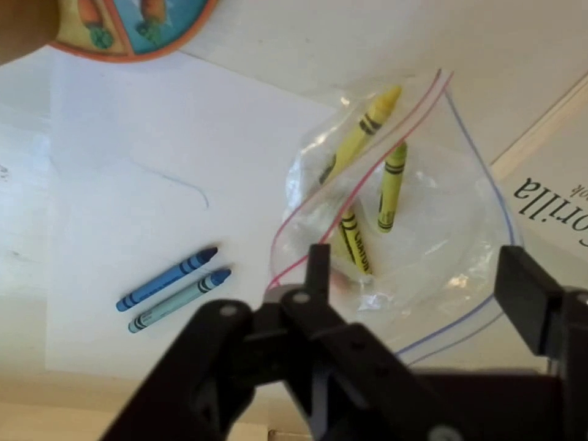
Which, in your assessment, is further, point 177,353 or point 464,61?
point 464,61

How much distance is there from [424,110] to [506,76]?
3.7 centimetres

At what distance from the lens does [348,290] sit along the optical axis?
0.920 ft

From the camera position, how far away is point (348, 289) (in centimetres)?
28.0

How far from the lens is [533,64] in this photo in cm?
18.6

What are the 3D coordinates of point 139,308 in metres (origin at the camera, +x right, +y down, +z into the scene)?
(-0.100, 0.058, 0.304)

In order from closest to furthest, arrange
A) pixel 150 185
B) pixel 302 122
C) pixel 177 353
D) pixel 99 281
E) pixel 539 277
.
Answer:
pixel 177 353
pixel 539 277
pixel 302 122
pixel 150 185
pixel 99 281

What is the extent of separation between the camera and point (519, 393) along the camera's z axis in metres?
0.09

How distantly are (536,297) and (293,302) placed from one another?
0.237ft

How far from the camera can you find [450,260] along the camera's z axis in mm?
271

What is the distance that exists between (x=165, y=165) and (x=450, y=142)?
5.48 inches

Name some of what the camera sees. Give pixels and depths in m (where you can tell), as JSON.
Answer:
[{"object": "dark blue crayon", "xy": [168, 278], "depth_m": 0.274}, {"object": "yellow-green crayon", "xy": [391, 187], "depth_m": 0.222}, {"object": "large yellow crayon", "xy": [360, 135], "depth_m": 0.212}, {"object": "clear zip bag", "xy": [443, 202]}, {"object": "light blue crayon", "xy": [180, 300], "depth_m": 0.291}]

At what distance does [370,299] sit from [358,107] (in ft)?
0.46

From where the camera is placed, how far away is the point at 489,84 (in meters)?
0.19

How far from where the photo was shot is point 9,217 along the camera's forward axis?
9.80 inches

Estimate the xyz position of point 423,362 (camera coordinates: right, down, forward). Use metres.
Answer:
(0.105, 0.115, 0.356)

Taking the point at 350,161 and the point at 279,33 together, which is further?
the point at 350,161

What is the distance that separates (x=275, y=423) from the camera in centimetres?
43.8
